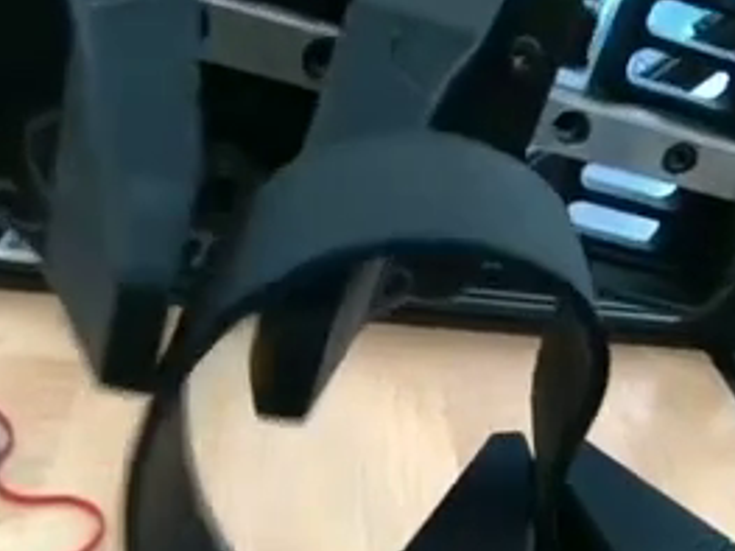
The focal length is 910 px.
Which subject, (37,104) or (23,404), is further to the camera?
(23,404)

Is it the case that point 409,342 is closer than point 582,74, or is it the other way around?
point 582,74

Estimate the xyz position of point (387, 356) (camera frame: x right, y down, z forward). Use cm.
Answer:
(1.2, 4.7, 52.1)

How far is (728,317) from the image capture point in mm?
558

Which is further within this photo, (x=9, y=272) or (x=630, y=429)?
(x=9, y=272)

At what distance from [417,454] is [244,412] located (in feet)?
0.293

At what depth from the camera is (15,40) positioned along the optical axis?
0.123 meters

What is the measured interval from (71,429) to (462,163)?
381 mm

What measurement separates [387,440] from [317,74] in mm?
331

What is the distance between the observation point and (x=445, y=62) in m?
0.118

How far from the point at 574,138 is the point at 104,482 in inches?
12.30

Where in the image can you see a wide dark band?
(415, 199)

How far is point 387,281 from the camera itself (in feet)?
0.456

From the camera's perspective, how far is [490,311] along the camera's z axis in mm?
559

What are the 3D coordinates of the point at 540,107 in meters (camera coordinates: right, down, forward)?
(0.026, -0.025, 0.133)

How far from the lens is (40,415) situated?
438mm

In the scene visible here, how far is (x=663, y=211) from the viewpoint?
0.544 feet

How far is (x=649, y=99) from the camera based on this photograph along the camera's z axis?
15.4 centimetres
